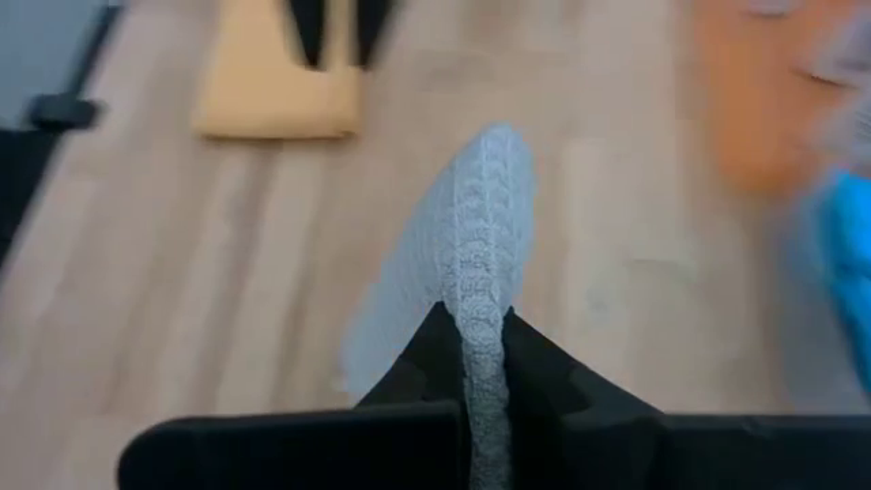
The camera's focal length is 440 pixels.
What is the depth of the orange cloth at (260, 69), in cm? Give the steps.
Actual size ≈ 12.4 cm
Edges: (207, 69), (358, 69)
Size in the image = 358 - 207 = 151 px
Depth = focal length * actual size / size in the image = 440 * 12.4 / 151 = 36.1 cm
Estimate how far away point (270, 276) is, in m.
0.325
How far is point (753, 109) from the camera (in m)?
0.368
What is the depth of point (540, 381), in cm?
6.8
